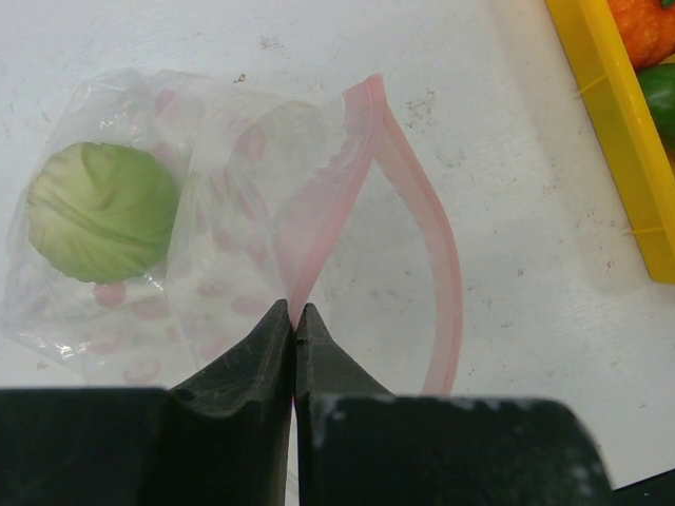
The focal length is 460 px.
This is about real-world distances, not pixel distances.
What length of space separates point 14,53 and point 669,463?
25.28 inches

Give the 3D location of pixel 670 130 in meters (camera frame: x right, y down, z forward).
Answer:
(0.257, -0.095, 0.365)

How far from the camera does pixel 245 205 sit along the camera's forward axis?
0.322 m

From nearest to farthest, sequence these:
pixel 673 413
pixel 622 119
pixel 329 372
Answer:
pixel 329 372 < pixel 622 119 < pixel 673 413

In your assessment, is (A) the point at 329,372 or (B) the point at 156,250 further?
(B) the point at 156,250

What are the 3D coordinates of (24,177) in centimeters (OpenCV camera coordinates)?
(-25.5, -6.2, 35.6)

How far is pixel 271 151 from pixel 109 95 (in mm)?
143

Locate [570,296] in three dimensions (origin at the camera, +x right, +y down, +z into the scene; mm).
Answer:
(195, 37, 391)

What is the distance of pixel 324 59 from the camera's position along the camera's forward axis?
15.17 inches

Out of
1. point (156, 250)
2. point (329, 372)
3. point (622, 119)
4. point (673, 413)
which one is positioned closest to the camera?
point (329, 372)

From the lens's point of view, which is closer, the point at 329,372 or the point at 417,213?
the point at 329,372

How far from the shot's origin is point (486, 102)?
0.396m

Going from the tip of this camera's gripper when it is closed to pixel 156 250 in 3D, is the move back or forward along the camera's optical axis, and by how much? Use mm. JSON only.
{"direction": "forward", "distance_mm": 160}

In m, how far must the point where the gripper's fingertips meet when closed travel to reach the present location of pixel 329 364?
0.058

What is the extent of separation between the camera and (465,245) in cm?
38.6

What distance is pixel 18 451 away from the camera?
29 millimetres

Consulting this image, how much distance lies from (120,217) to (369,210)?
19.2 centimetres

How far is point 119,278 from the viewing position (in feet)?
1.003

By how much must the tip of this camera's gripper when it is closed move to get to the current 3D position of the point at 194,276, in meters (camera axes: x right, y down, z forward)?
(-0.092, -0.001, 0.182)

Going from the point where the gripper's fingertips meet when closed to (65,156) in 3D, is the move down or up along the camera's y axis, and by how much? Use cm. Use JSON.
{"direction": "up", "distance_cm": 7.9}

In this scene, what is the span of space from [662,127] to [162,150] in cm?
39.0

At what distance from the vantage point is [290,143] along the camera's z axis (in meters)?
0.370

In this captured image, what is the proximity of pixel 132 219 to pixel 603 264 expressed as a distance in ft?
1.229

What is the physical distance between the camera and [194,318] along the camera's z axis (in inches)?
13.38

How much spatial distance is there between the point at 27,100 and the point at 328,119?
248mm

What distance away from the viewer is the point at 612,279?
15.57 inches

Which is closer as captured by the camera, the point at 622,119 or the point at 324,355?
the point at 324,355
